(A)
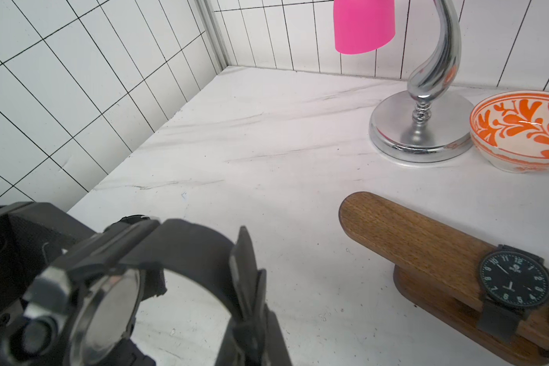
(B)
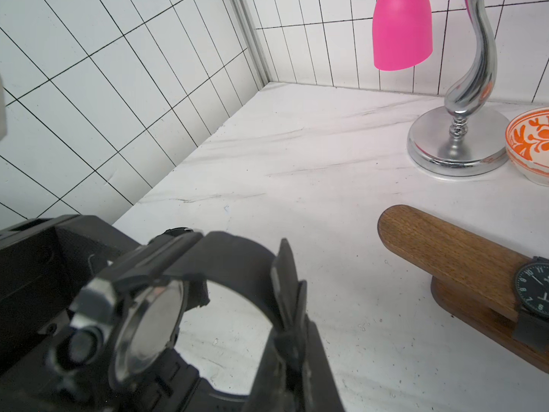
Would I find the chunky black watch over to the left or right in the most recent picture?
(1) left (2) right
2
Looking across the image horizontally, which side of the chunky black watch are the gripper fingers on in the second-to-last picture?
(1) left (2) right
1
